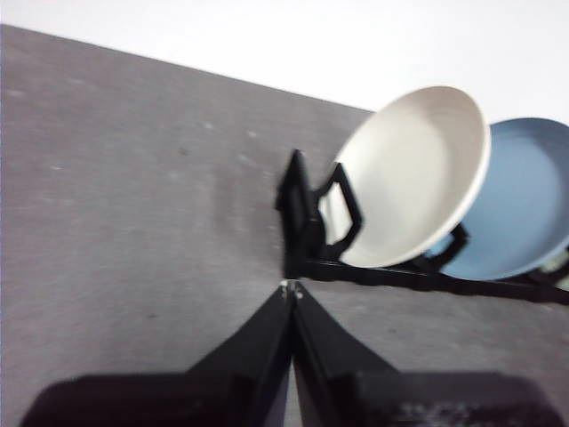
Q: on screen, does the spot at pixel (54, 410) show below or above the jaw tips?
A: below
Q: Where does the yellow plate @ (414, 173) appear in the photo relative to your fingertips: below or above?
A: above
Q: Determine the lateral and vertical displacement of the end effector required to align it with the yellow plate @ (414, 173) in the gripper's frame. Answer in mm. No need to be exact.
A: right: 126 / down: 35
